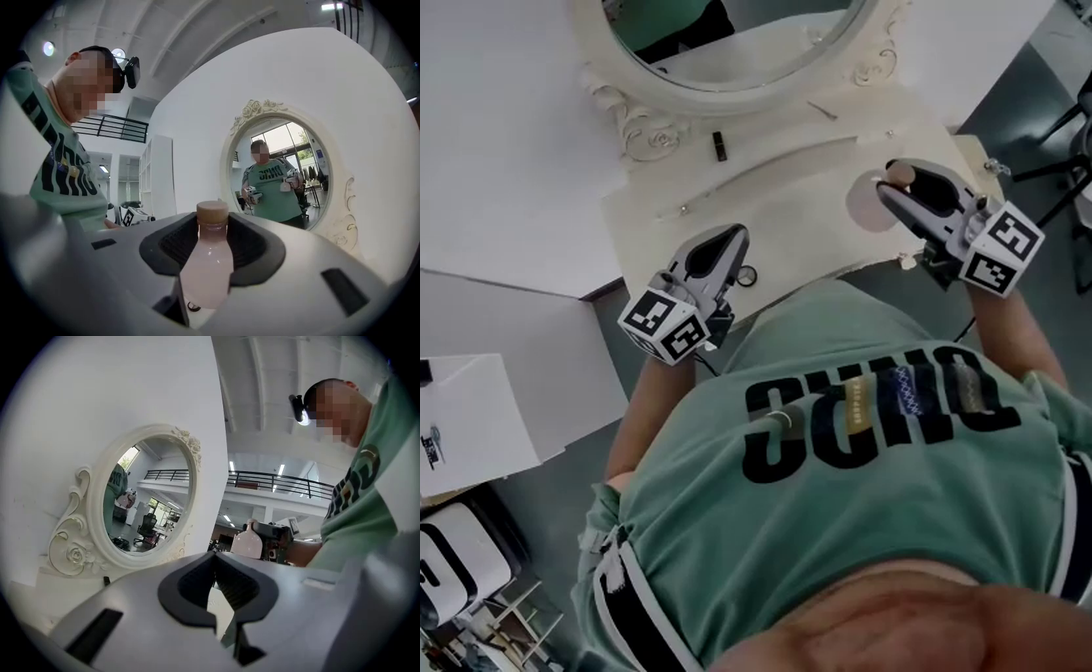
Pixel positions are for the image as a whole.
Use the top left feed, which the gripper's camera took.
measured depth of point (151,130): 227.9 cm
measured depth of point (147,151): 112.8 cm
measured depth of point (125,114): 261.8 cm
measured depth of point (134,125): 267.7 cm
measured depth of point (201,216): 10.0 cm
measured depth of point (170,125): 127.4 cm
